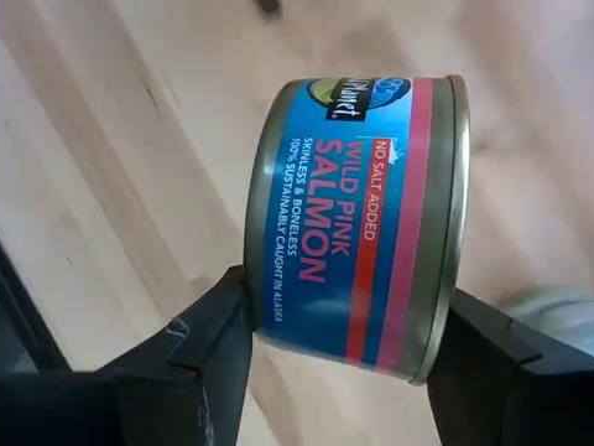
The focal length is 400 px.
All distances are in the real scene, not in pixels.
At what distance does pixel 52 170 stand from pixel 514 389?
276mm

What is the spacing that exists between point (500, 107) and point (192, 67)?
18.2 cm

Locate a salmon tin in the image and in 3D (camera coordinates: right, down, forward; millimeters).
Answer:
(358, 217), at (12, -1, 81)

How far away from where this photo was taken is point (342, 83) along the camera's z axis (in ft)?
0.327

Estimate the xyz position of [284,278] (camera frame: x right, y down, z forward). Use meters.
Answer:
(-0.003, 0.012, 0.088)

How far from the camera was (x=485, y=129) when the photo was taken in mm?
229

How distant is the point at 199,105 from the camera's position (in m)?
0.243

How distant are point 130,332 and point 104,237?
6.3cm

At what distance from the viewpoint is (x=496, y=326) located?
72 millimetres

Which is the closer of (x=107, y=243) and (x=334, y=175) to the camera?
(x=334, y=175)

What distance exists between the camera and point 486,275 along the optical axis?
9.24 inches

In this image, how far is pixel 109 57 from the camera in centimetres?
24.7

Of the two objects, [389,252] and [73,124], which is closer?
[389,252]

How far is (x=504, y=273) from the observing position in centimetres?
23.4

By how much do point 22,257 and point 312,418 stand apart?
0.212 metres

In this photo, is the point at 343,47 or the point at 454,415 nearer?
the point at 454,415

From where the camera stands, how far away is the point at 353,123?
0.089 m

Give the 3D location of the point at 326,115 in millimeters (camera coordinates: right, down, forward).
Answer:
(7, -24, 91)
